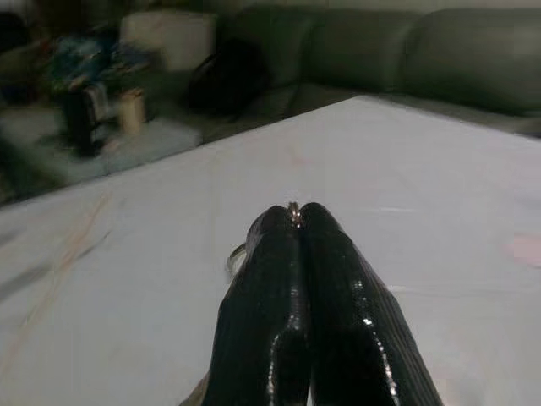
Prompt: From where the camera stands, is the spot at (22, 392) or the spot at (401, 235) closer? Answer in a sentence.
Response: Depth-wise, of the spot at (22, 392) and the spot at (401, 235), the nearer is the spot at (22, 392).

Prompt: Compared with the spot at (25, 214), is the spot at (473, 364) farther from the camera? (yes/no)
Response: No

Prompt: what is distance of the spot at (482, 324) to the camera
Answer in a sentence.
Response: The spot at (482, 324) appears at a camera distance of 22.2cm.

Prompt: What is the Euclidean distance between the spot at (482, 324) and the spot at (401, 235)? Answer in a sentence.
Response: A string stretched from the spot at (482, 324) to the spot at (401, 235) would measure 9.9cm.

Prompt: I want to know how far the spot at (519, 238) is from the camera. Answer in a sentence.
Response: The spot at (519, 238) appears at a camera distance of 31.1cm.

